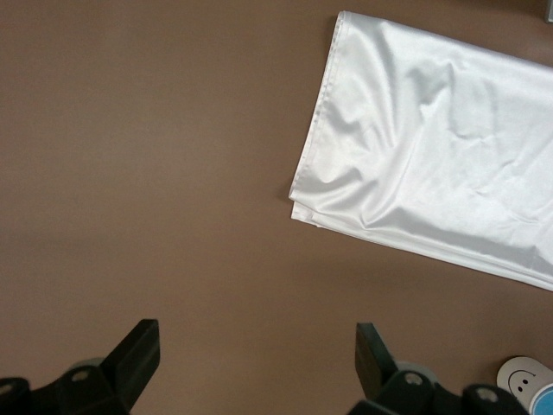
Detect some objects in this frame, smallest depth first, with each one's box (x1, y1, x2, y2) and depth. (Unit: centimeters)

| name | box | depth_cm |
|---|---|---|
| white smiley cup | [497, 357, 553, 415] | 54.1 |
| white satin cloth | [290, 12, 553, 290] | 55.5 |

